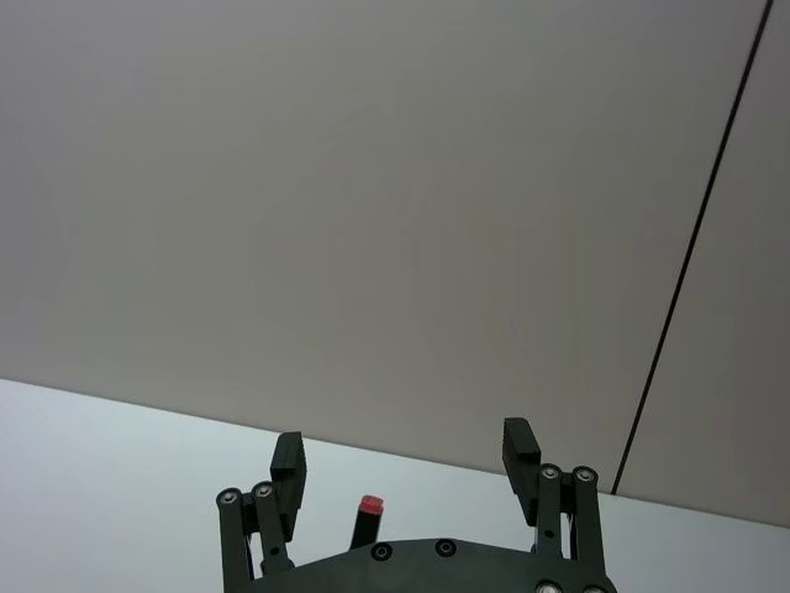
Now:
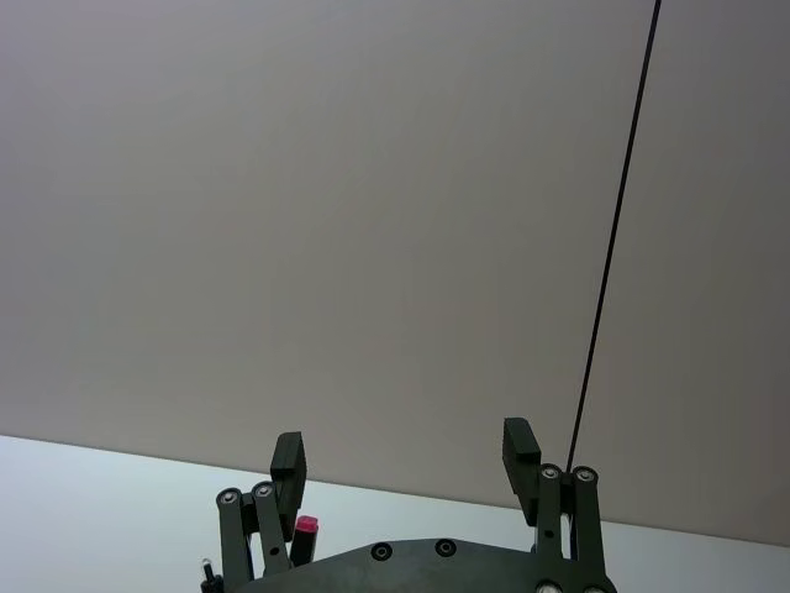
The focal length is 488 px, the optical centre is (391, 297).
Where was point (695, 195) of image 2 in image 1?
out of view
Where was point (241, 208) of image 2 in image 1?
[290, 157]
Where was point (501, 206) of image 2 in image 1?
[581, 162]
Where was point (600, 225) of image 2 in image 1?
[693, 186]
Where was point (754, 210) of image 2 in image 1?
out of view
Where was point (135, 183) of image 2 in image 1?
[176, 127]
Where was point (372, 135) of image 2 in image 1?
[439, 77]
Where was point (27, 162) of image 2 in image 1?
[63, 102]
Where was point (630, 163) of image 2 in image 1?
[737, 115]
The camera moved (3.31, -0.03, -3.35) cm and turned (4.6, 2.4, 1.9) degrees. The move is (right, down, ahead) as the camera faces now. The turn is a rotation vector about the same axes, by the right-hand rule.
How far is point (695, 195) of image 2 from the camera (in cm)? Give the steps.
Match in image 1: out of view, so can't triangulate
Depth ≈ 40.3 cm
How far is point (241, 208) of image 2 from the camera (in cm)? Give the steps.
Match in image 1: (290, 157)
Lens distortion: small
Corrected for the turn = (290, 157) rotated by (-4.6, -2.4, -1.9) degrees = (267, 201)
Shift in x = 267 − 241 = 26 px
Pixels from centre = 267 − 391 = -124 px
Depth = (focal length × move right − pixels from centre × move ahead) / shift = (488 × 3.31 − (-124) × (-3.35)) / 26 = (1615.28 − 415.4) / 26 = 1199.88 / 26 = 46.1 cm
